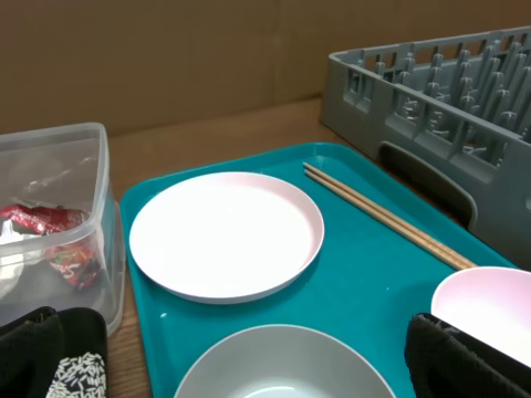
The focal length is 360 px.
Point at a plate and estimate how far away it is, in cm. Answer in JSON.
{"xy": [226, 237], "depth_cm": 36.2}
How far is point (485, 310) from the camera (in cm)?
25.6
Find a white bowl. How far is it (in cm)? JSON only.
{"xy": [277, 360], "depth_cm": 23.0}
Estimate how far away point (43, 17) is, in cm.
47.5
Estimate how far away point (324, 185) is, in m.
0.430
